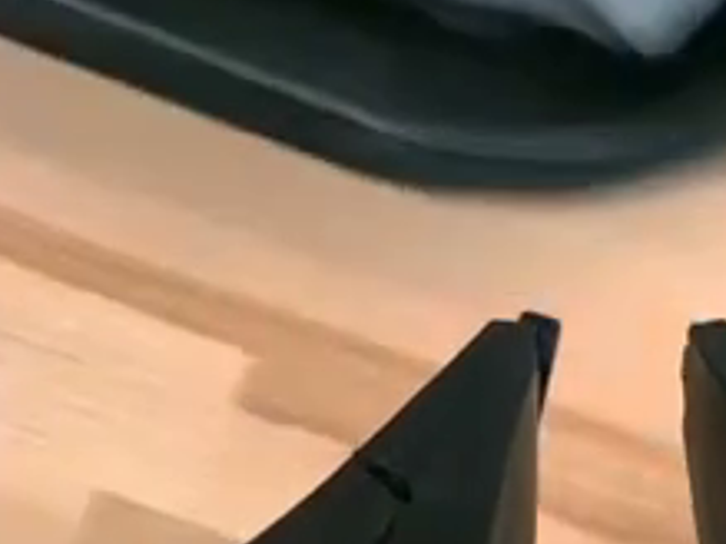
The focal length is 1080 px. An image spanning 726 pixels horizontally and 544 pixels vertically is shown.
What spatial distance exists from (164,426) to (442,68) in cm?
9.6

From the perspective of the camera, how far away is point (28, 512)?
0.235 metres

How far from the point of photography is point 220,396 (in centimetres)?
21.5

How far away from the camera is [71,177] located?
0.198 metres

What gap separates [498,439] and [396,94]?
93 millimetres

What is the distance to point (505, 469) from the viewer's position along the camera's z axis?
0.073 m

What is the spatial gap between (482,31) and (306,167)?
0.041 metres

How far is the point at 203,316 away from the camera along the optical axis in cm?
20.7

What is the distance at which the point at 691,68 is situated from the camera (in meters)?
0.154

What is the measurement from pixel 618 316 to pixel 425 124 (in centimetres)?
5.9

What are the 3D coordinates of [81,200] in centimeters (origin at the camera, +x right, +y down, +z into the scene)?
(-4.9, -1.3, 20.0)

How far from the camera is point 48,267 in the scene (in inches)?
8.15

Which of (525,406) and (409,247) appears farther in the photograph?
(409,247)

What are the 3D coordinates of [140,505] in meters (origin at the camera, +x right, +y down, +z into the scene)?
(-0.043, 0.047, 0.230)

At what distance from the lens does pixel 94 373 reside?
0.711 feet

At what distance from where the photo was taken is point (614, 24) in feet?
0.519

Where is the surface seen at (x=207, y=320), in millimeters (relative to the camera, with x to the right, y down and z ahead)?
(-28, 9, 207)

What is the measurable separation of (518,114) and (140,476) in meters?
0.114

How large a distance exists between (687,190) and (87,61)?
0.099 meters

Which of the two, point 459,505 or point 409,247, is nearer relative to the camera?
point 459,505
